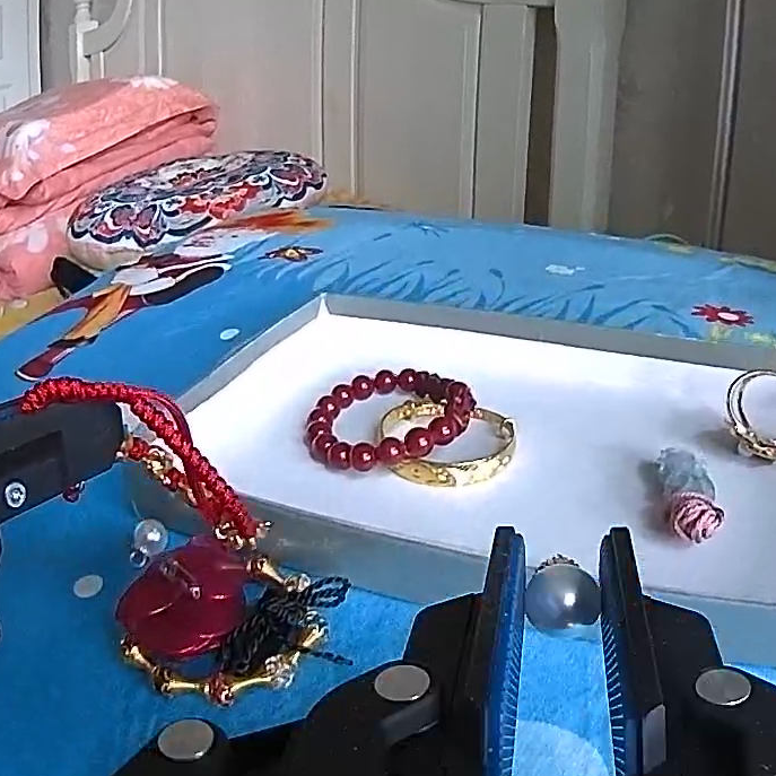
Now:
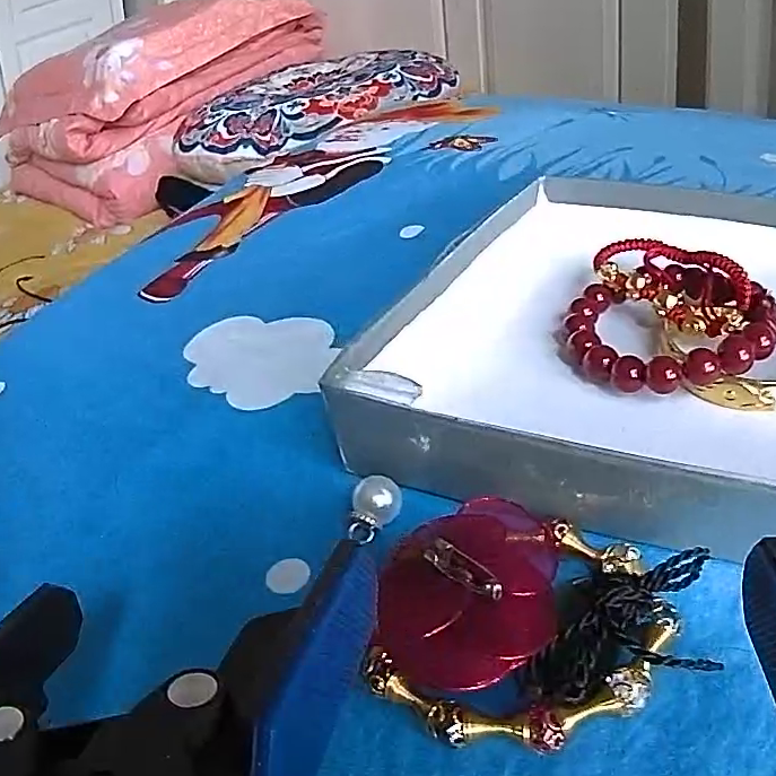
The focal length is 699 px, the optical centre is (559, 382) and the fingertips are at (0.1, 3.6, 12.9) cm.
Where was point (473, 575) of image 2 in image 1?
[186, 582]
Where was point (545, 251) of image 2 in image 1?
[317, 355]
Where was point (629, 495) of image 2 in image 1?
[313, 542]
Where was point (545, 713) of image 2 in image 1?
[220, 678]
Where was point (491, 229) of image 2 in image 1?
[272, 338]
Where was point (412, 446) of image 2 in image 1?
[178, 502]
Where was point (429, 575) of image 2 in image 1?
[161, 582]
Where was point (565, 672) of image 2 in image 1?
[239, 653]
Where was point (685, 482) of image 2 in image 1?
[351, 536]
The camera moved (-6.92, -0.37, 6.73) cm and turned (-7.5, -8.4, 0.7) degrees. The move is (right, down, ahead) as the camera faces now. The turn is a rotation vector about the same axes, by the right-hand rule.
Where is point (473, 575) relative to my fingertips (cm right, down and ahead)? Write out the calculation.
Match in image 1: (186, 582)
Lens distortion: too large to triangulate
Depth ≈ 14.6 cm
Right of the camera ≈ -1.9 cm
Down from the camera ≈ 4.2 cm
Offset = (right, down, depth) - fingertips = (-1.9, 4.2, 14.6) - (0.1, 3.6, 12.9) = (-2.0, 0.6, 1.7) cm
Between the fingers? maybe
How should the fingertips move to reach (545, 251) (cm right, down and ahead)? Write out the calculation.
Match in image 1: (317, 355)
Lens distortion: too large to triangulate
Depth ≈ 29.4 cm
Right of the camera = (x - centre x) · depth / focal length = (545 - 559) · 29.4 / 699 = -0.6 cm
Down from the camera = (y - centre y) · depth / focal length = (251 - 382) · 29.4 / 699 = -5.5 cm
Offset = (right, down, depth) - fingertips = (-0.6, -5.5, 29.4) - (0.1, 3.6, 12.9) = (-0.7, -9.1, 16.5) cm
Between the fingers? no
